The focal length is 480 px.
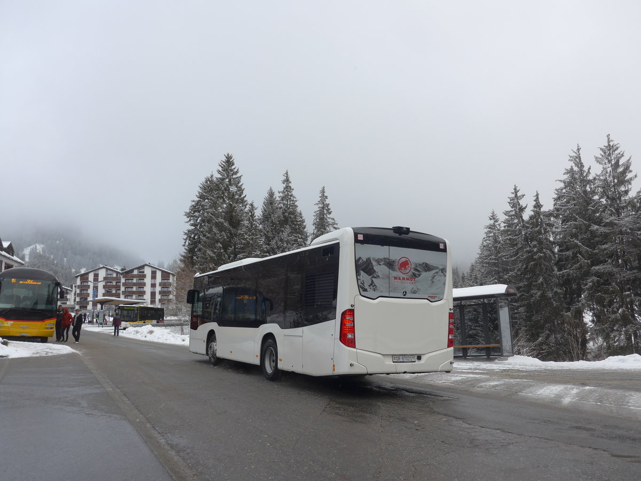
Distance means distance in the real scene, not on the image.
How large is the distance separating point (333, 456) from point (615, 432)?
3.69 meters

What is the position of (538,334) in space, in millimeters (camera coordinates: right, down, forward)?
(17128, 7419, 38000)

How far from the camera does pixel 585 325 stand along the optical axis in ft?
108

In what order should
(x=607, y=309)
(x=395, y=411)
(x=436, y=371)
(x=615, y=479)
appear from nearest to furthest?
1. (x=615, y=479)
2. (x=395, y=411)
3. (x=436, y=371)
4. (x=607, y=309)

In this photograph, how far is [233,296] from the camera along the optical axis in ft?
43.2

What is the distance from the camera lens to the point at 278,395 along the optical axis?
9039 millimetres

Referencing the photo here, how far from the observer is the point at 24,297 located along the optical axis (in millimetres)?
23828

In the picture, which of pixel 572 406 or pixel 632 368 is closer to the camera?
pixel 572 406

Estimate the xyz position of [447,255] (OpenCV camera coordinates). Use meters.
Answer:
(2.56, 0.31, 9.71)

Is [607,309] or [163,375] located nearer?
[163,375]

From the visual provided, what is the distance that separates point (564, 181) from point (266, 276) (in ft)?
123

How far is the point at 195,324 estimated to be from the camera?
52.4 feet

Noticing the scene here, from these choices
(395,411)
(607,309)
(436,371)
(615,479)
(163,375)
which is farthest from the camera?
(607,309)

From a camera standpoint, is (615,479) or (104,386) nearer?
(615,479)

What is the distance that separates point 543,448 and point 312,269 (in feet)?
17.3

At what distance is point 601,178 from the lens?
122ft

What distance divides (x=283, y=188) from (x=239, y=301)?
54620 mm

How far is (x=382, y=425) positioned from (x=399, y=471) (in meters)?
2.03

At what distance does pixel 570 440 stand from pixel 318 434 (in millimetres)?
2929

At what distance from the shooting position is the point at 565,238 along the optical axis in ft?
129

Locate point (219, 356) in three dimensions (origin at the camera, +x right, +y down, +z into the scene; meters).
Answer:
(-2.91, 3.35, 13.91)

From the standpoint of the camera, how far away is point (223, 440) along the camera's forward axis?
5.61 m

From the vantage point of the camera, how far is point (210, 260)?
47.5 metres
